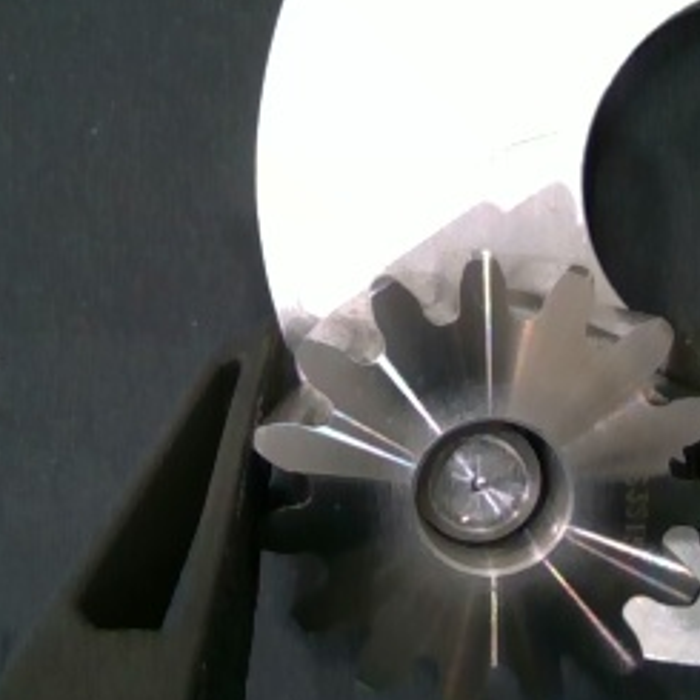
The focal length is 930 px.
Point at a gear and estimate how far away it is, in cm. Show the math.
Position in the image: (484, 438)
Edges: (468, 265), (511, 668)
Size in pixels = √((511 − 468)² + (668 − 265)²) = 405 px
Physical size ≈ 4.3 cm
Distance = focal length × physical size ÷ size in pixels = 930 × 4.3 ÷ 405 = 9.9 cm
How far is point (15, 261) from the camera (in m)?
0.132
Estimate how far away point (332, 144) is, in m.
0.122
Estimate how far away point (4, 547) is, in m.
0.138
